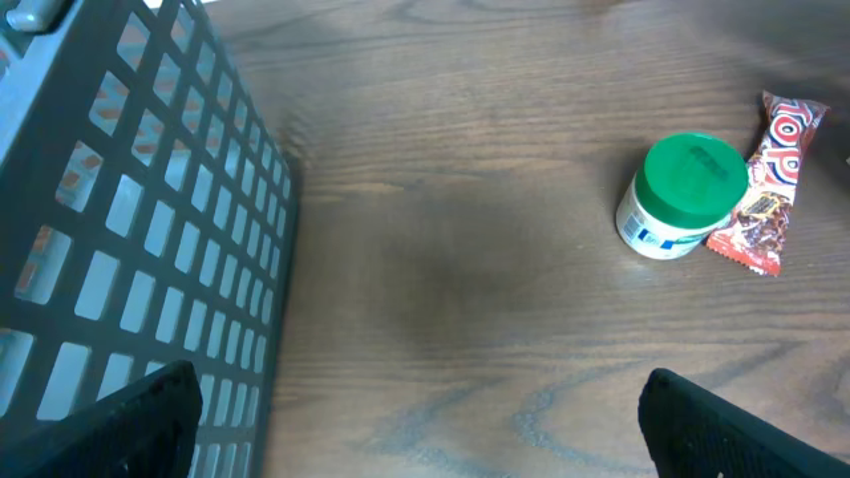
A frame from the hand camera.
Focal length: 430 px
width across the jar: 2.5 in
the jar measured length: 3.9 in
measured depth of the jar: 11.3 in
